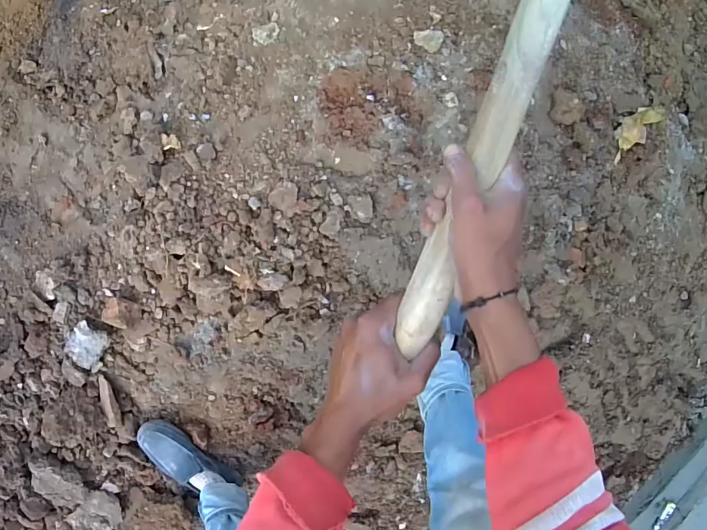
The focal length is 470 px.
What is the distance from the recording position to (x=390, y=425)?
1029 mm

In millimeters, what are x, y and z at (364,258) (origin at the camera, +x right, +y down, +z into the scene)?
(22, -13, 923)

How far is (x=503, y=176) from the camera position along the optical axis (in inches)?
14.21

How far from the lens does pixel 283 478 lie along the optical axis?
12.68 inches

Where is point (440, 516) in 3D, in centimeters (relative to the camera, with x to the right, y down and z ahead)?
(13.5, 33.6, 57.0)

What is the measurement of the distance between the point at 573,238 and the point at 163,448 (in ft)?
3.419

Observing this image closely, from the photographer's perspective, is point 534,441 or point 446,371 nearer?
point 534,441

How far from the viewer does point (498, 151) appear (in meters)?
0.355

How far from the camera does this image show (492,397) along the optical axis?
1.096 feet

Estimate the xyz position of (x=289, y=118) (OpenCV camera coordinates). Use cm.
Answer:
(-10.9, -27.9, 84.9)

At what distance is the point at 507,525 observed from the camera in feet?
1.009

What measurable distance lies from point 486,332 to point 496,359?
0.071 ft

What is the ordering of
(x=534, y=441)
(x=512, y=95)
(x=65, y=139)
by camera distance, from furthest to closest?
(x=65, y=139)
(x=512, y=95)
(x=534, y=441)

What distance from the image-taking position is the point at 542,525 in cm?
28.0

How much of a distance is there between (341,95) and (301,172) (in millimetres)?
174

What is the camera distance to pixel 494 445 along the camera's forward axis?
0.327 m

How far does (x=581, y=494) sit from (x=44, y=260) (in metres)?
0.993

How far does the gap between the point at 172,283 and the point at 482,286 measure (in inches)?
26.08

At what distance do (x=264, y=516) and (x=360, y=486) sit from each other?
0.818 meters

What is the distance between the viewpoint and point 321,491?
320 mm

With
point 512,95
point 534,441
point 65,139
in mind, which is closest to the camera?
point 534,441

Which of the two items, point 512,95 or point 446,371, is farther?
point 446,371
